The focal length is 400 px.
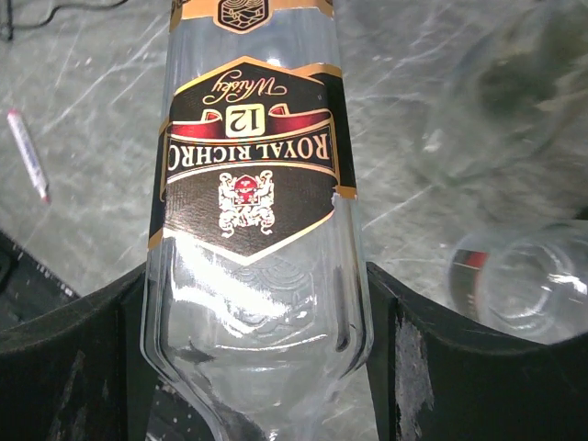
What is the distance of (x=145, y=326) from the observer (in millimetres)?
111

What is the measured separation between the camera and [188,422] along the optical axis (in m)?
0.38

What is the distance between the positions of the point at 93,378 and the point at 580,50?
42.0 centimetres

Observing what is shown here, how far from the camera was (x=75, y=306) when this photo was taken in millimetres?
96

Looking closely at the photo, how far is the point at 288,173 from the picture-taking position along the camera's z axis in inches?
4.71

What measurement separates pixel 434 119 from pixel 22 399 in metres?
0.36

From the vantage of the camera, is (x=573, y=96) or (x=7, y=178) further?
(x=7, y=178)

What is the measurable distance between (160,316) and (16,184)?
42.6 centimetres

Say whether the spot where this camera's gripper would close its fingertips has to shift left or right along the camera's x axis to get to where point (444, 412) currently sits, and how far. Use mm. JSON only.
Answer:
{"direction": "right", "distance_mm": 37}

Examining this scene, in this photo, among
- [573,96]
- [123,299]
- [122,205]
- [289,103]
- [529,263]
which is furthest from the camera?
[122,205]

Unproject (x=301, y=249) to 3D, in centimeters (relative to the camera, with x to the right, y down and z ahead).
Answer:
(0.2, 0.8, 11.3)

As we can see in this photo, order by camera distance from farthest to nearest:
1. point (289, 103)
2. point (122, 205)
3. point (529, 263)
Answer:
1. point (122, 205)
2. point (529, 263)
3. point (289, 103)

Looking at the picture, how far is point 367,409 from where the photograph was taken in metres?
0.36

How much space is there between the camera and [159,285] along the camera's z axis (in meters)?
0.11

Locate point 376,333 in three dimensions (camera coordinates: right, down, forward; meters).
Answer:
(0.025, 0.035, 0.123)

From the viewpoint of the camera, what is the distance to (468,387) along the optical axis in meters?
0.06

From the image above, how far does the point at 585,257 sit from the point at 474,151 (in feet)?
0.54

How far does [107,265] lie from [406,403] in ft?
1.26

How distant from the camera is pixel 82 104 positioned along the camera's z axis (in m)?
0.42

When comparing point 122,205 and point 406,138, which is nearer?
point 406,138

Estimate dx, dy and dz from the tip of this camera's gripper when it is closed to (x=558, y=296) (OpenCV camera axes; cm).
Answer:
(14.5, 2.1, 5.6)

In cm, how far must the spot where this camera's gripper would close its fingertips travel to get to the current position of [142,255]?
29.1

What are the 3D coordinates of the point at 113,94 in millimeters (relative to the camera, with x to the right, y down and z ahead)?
(-191, -133, 412)

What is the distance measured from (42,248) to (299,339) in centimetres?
42.0

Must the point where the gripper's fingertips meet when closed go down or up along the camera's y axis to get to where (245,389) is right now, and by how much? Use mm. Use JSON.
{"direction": "down", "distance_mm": 27}

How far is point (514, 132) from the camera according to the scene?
34.6cm
